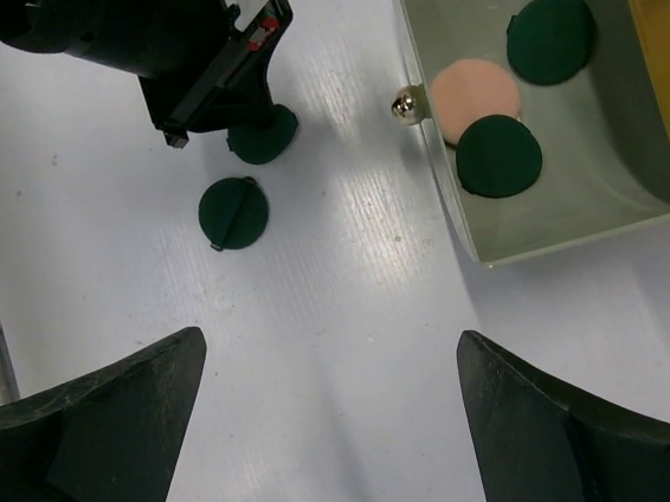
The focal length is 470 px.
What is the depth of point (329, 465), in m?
0.325
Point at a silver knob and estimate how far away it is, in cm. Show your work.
Position in the image: (408, 107)
Edges: (409, 85), (409, 124)
Apparent span = 124 − 85 = 39 px
Actual span ≈ 2.2 cm
Depth = focal length × actual span / apparent span = 470 × 2.2 / 39 = 26.5 cm
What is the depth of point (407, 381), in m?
0.322
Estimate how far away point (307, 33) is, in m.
0.347
